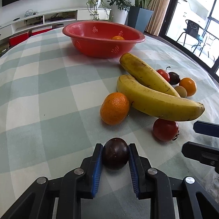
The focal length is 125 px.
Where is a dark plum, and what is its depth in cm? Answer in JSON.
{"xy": [115, 153], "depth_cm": 10.5}
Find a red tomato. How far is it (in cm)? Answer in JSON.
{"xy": [165, 129], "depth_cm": 15.5}
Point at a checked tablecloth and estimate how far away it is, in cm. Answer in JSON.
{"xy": [38, 100], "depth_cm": 17.3}
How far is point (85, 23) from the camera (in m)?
0.303
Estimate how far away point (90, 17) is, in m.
1.572
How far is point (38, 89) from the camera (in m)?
0.187
